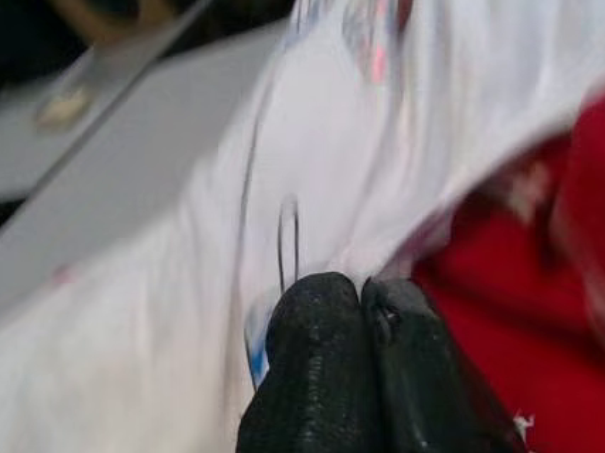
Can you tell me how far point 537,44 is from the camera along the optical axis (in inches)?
5.87

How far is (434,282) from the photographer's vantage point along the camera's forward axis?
0.147 meters

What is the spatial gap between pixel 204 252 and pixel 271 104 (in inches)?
2.42

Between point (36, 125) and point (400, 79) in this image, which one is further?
point (36, 125)

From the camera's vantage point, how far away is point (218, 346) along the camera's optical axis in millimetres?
159

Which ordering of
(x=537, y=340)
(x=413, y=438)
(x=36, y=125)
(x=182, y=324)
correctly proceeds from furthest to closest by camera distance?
1. (x=36, y=125)
2. (x=182, y=324)
3. (x=537, y=340)
4. (x=413, y=438)

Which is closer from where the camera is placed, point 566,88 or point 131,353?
point 566,88

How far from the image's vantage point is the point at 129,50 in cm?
84.5

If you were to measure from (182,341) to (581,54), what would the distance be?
132mm

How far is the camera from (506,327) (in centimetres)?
13.0

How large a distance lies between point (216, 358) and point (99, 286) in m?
0.096

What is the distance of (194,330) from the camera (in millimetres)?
170

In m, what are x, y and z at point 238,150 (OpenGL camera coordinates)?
(-0.023, 0.027, -0.208)

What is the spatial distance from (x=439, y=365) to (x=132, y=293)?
164 mm

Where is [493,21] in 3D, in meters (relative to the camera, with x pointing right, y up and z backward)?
(0.053, 0.057, -0.162)

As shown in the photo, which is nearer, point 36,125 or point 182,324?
point 182,324

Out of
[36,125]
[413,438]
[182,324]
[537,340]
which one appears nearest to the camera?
[413,438]

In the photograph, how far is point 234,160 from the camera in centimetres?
20.5

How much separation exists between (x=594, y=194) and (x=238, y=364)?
9.5 cm

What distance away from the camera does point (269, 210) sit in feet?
0.601

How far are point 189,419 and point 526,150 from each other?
11.0 cm

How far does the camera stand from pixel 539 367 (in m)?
0.122

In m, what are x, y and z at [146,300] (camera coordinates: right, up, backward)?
(-0.054, -0.026, -0.198)
